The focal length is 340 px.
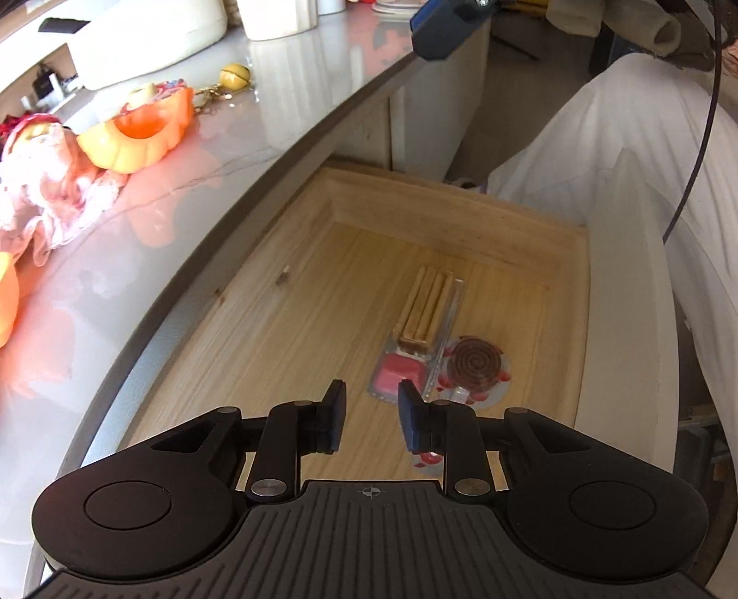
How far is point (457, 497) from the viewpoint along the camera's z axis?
58 millimetres

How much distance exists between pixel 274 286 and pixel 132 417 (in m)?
0.20

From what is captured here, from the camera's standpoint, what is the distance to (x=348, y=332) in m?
0.27

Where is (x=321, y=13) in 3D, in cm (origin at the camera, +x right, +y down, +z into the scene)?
(-5.4, -32.8, 28.2)

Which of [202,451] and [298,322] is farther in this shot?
[298,322]

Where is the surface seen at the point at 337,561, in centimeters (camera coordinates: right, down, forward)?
(-0.5, 3.9, 4.1)

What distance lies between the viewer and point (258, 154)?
0.13m

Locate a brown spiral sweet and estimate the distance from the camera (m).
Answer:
(475, 364), 0.247 m

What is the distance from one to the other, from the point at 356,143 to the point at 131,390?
0.26 metres

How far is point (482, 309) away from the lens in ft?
0.90

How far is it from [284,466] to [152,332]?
0.204 ft

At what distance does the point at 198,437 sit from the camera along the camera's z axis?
0.08 metres

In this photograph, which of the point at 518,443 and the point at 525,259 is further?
the point at 525,259

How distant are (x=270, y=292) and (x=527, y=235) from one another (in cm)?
21.8

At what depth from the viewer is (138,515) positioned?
0.143 feet

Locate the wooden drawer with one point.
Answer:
(286, 323)

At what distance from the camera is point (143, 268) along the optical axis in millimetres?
100

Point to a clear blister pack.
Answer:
(418, 332)

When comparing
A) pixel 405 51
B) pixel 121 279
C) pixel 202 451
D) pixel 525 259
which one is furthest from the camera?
pixel 525 259

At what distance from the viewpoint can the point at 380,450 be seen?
8.74 inches
